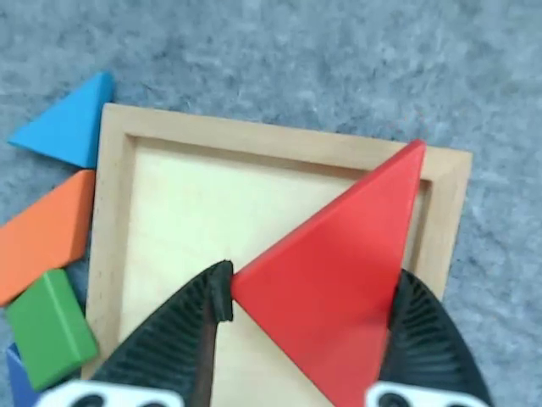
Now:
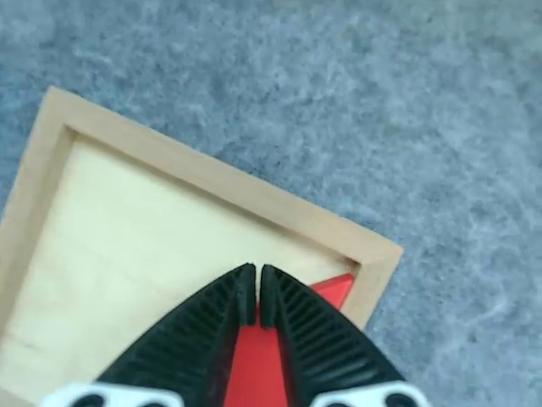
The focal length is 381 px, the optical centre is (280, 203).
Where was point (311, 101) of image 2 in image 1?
[420, 71]
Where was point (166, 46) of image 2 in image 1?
[270, 40]
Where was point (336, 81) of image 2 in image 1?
[445, 48]
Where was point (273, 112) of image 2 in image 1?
[382, 88]
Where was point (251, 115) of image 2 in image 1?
[361, 94]
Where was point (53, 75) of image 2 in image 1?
[167, 83]
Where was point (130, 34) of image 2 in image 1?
[236, 34]
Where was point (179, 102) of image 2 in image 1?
[287, 91]
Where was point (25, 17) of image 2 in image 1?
[136, 32]
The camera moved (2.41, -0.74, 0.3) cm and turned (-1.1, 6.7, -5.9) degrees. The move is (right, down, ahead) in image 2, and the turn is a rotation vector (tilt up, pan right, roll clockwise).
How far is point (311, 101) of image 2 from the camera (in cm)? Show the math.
Match in image 1: (420, 71)
Lens distortion: small
Corrected for the turn = (420, 71) rotated by (1.1, -6.7, 5.9) degrees = (385, 80)
Disparity in x = 385 − 311 = 74 px
Pixels from centre = 385 − 280 = 105 px
Depth = (focal length × move right − pixels from centre × move ahead) ÷ disparity = (381 × 2.41 − 105 × 0.3) ÷ 74 = (918.21 − 31.5) ÷ 74 = 886.71 ÷ 74 = 12.0 cm
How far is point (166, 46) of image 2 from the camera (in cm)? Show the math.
Match in image 1: (270, 40)
Lens distortion: small
Corrected for the turn = (270, 40) rotated by (1.1, -6.7, 5.9) degrees = (242, 28)
Disparity in x = 242 − 166 = 76 px
Pixels from centre = 242 − 280 = -38 px
Depth = (focal length × move right − pixels from centre × move ahead) ÷ disparity = (381 × 2.41 − (-38) × 0.3) ÷ 76 = (918.21 − (-11.4)) ÷ 76 = 929.61 ÷ 76 = 12.2 cm
